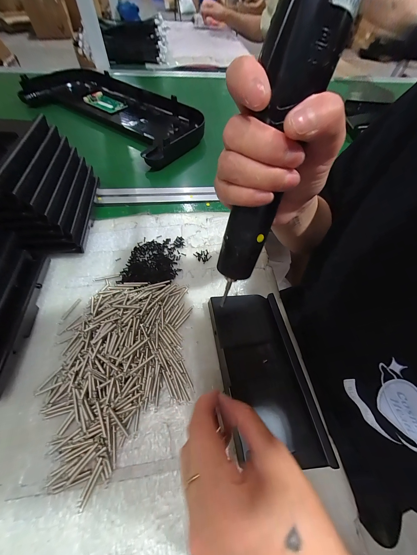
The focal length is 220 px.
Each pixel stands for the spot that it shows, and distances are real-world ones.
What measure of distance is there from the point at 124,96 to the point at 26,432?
29.85 inches

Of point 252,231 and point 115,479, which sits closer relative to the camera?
point 252,231

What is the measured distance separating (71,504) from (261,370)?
201 millimetres

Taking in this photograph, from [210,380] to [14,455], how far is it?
19.0cm

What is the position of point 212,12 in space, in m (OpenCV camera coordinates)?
(0.020, -1.266, 1.029)

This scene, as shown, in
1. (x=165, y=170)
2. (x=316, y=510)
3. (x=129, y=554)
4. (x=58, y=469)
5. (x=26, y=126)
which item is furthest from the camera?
(x=165, y=170)

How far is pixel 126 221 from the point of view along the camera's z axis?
35.3 centimetres

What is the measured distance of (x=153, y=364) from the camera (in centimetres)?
23.5

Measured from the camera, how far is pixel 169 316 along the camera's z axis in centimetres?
27.0

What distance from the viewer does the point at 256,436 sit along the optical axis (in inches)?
5.70

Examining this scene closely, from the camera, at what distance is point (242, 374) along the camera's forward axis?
224 mm

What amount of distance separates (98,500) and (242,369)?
16.6cm

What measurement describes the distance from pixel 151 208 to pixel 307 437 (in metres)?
0.381

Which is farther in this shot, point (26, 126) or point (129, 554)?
point (26, 126)

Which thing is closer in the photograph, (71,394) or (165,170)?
(71,394)

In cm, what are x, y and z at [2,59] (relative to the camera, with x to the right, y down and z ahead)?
(-117.2, -124.7, 122.8)

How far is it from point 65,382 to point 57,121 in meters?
0.615

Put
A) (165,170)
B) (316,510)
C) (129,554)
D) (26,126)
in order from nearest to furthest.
(316,510) < (129,554) < (26,126) < (165,170)

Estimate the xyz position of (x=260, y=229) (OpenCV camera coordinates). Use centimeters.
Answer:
(3.9, -3.7, 16.4)

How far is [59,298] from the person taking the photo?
0.279 metres

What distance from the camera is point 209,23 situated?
1.064m

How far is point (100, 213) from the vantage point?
1.221 ft

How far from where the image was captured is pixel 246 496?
0.109 m
